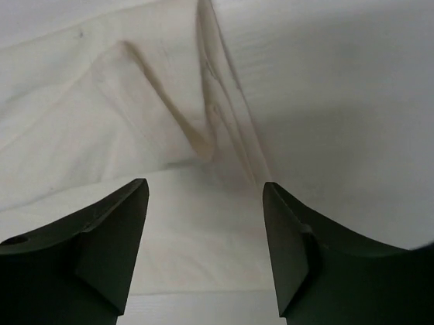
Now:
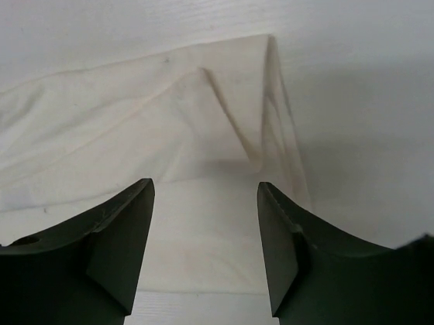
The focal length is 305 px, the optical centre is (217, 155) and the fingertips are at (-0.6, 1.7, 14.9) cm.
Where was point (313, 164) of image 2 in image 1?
[273, 147]
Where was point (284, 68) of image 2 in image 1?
[225, 31]
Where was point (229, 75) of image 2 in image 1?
[157, 47]
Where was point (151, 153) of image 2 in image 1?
[83, 148]
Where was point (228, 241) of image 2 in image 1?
[189, 238]
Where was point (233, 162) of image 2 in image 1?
[176, 153]
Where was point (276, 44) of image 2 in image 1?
[210, 2]
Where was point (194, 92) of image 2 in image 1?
[117, 72]
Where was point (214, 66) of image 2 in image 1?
[138, 38]
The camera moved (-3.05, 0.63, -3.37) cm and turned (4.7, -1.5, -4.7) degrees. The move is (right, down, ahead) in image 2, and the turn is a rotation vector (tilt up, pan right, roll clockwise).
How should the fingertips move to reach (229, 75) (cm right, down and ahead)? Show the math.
Match in image 1: (157, 47)
Lens distortion: small
Corrected for the turn = (157, 47) rotated by (-4.7, 1.5, 4.7) degrees = (174, 71)
Shift in x = 174 - 229 = -55 px
Pixels from centre = 174 - 217 = -43 px
Depth = (focal length × move right - pixels from centre × move ahead) / shift = (305 × (-3.05) - (-43) × (-3.37)) / (-55) = (-930.25 - 144.91) / (-55) = -1075.16 / (-55) = 19.5 cm
Right of the camera = (x - centre x) × depth / focal length = (229 - 217) × 19.5 / 305 = 0.8 cm
Down from the camera = (y - centre y) × depth / focal length = (75 - 155) × 19.5 / 305 = -5.1 cm
Offset = (right, down, depth) - fingertips = (0.8, -5.1, 19.5) - (-0.6, 1.7, 14.9) = (1.4, -6.8, 4.6) cm
If I closed now, would that point be between the fingertips? no
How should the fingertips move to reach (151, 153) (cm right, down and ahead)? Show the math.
Match in image 1: (83, 148)
Lens distortion: small
Corrected for the turn = (83, 148) rotated by (-4.7, 1.5, 4.7) degrees = (92, 162)
Shift in x = 92 - 151 = -59 px
Pixels from centre = 92 - 217 = -125 px
Depth = (focal length × move right - pixels from centre × move ahead) / shift = (305 × (-3.05) - (-125) × (-3.37)) / (-59) = (-930.25 - 421.25) / (-59) = -1351.5 / (-59) = 22.9 cm
Right of the camera = (x - centre x) × depth / focal length = (151 - 217) × 22.9 / 305 = -5.0 cm
Down from the camera = (y - centre y) × depth / focal length = (153 - 155) × 22.9 / 305 = -0.2 cm
Offset = (right, down, depth) - fingertips = (-5.0, -0.2, 22.9) - (-0.6, 1.7, 14.9) = (-4.4, -1.9, 8.0) cm
If I closed now, would that point be between the fingertips? no
